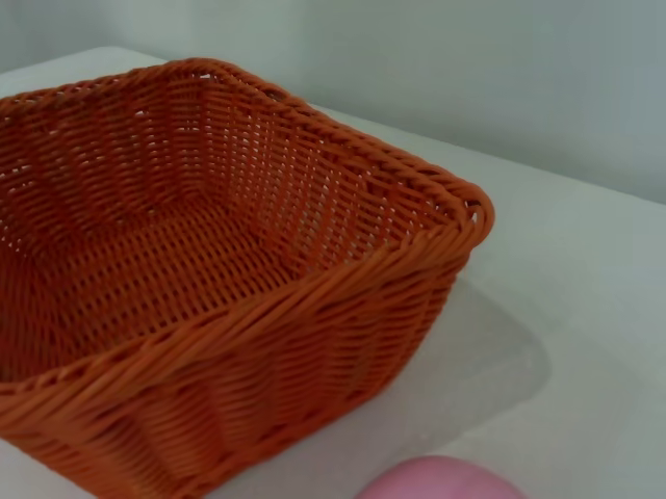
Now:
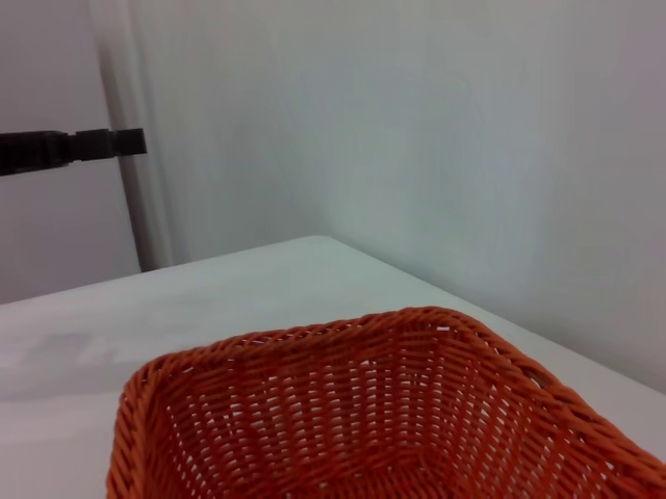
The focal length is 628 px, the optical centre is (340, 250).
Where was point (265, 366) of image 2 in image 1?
[43, 120]
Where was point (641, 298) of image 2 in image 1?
[381, 52]
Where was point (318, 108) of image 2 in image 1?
out of view
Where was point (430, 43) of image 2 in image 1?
out of view
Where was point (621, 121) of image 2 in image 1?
out of view
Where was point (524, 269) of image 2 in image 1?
[293, 44]
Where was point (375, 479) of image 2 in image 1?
[166, 212]
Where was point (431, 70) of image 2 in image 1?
out of view
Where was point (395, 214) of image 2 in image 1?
[176, 10]
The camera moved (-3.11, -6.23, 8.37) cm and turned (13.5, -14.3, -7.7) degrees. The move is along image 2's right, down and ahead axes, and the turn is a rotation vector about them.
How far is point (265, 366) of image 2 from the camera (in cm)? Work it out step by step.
Same point in image 1: (43, 120)
Lens distortion: small
Without the rotation = (43, 120) rotated by (-13.5, 14.3, 7.7) degrees = (231, 249)
Shift in y = 249 − 366 = -117 px
Pixels from centre = 249 − 250 = -1 px
Depth = (focal length × move down − pixels from centre × move ahead) ÷ shift = (628 × (-6.23) − (-1) × 8.37) ÷ (-117) = (-3912.44 − (-8.37)) ÷ (-117) = -3904.07 ÷ (-117) = 33.4 cm
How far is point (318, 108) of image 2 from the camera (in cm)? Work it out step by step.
Same point in image 1: out of view, so can't triangulate
Depth by eye ≈ 76.8 cm
